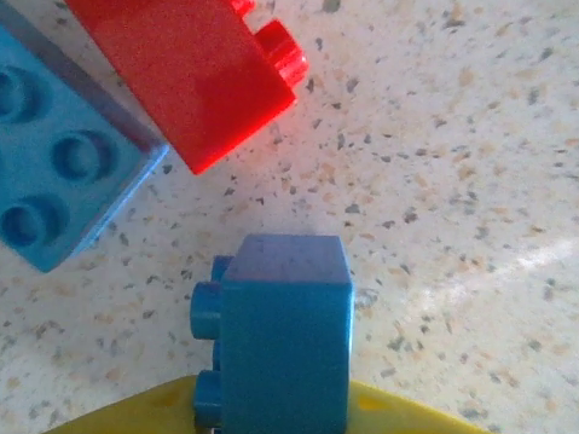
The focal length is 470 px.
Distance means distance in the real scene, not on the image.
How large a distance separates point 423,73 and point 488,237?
3.8cm

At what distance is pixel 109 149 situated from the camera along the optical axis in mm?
81

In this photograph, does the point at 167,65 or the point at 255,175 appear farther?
the point at 255,175

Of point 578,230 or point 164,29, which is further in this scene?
point 578,230

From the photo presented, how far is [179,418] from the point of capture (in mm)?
71

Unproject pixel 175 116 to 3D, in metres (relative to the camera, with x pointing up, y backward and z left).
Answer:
(0.015, -0.069, 0.017)

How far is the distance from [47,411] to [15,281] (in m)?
0.035

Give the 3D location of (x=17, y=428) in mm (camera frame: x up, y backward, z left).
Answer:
(-54, -114, 70)

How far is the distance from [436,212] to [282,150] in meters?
0.036

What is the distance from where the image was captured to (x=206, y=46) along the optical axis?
67 mm

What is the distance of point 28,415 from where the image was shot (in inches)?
4.47

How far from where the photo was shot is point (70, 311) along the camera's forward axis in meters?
0.108

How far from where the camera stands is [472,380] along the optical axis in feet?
0.365

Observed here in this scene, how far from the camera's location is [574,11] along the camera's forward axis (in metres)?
0.095

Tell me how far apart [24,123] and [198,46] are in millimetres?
37

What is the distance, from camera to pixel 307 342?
0.222 ft

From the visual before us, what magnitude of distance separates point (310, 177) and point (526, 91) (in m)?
0.047

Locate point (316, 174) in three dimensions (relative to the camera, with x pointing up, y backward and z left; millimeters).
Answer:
(9, -102, -6)

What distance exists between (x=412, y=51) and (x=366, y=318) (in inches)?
2.29

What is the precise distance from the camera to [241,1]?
0.263 feet

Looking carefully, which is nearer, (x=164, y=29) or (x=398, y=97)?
(x=164, y=29)
